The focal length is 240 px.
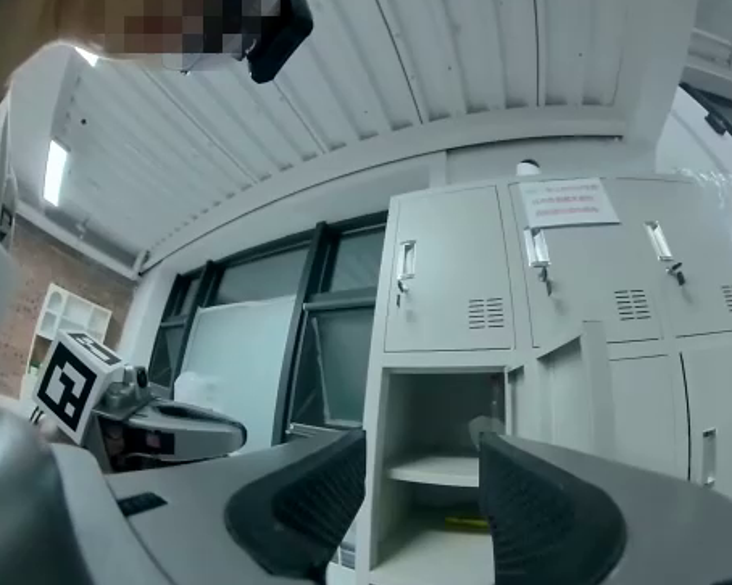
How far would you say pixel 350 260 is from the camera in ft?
6.197

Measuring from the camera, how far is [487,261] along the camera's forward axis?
464 millimetres

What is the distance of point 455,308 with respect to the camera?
45.5 cm

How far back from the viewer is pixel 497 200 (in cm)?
51.7

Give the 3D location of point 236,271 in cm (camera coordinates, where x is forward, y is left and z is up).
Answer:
(263.2, 142.4, 24.1)

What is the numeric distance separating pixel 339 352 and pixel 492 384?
1.099m

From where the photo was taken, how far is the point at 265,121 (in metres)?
1.526

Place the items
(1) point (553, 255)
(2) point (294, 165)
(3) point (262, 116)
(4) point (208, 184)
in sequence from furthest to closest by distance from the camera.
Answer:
(4) point (208, 184), (2) point (294, 165), (3) point (262, 116), (1) point (553, 255)

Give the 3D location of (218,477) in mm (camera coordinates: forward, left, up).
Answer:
(47, 38, -43)

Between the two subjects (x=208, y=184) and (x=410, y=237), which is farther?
(x=208, y=184)

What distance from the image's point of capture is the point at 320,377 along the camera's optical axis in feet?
5.240

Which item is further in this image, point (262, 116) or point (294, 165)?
point (294, 165)

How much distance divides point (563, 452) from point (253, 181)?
8.126 feet

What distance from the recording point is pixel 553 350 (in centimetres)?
20.4

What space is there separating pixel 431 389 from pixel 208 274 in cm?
292.8

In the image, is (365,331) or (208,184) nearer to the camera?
(365,331)

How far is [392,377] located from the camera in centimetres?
50.1

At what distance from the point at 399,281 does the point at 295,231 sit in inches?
71.54

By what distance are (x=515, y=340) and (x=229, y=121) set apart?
2145 millimetres

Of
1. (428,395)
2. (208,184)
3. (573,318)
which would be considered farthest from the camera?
(208,184)

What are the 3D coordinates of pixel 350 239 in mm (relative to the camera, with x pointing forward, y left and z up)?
(1985, 128, 428)

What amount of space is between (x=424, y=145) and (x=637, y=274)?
1.372 meters

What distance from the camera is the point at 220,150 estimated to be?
1.758 metres
